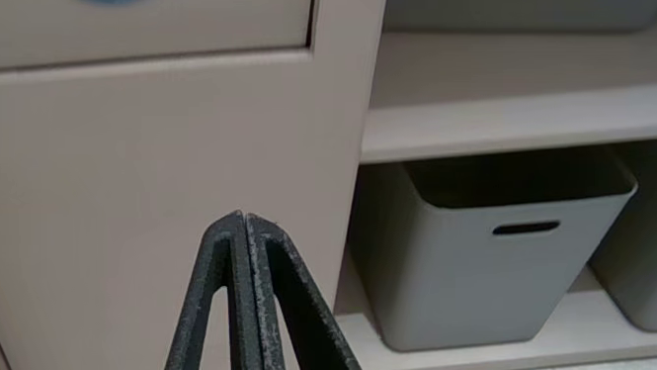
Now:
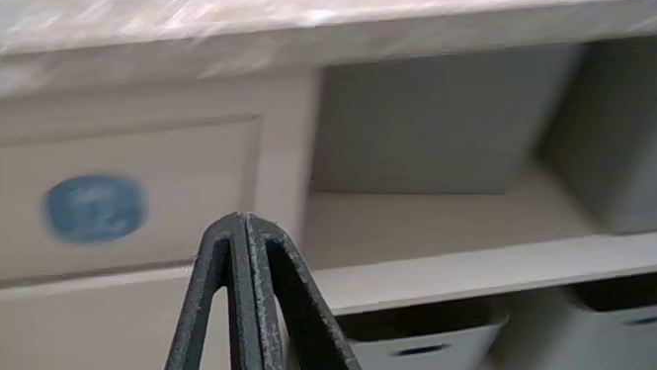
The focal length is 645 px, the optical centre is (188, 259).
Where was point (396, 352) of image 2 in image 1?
[493, 229]
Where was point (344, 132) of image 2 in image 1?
out of view
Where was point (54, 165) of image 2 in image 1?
out of view
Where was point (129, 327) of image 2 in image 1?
[154, 150]
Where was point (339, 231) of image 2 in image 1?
[424, 69]
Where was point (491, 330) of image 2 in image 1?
[615, 204]
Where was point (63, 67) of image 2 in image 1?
out of view
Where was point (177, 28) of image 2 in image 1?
out of view
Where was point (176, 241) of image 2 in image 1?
[217, 10]
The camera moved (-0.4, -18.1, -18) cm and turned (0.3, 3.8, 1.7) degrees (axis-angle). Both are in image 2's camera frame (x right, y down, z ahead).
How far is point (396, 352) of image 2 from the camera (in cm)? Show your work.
Same point in image 1: (493, 229)
Lens distortion: small
Corrected for the turn = (493, 229) rotated by (-0.3, -3.8, -1.7) degrees = (441, 225)
Shift in y = 225 - 352 = -127 px
Pixels from centre = 225 - 259 = -34 px
Depth = (focal length * move down - pixels from centre * move ahead) / shift = (645 * (-18.1) - (-34) * (-18)) / (-127) = (-11674.5 - 612) / (-127) = -12286.5 / (-127) = 96.7 cm
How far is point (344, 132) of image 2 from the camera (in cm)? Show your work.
Same point in image 1: out of view, so can't triangulate
Depth by eye: about 88.9 cm
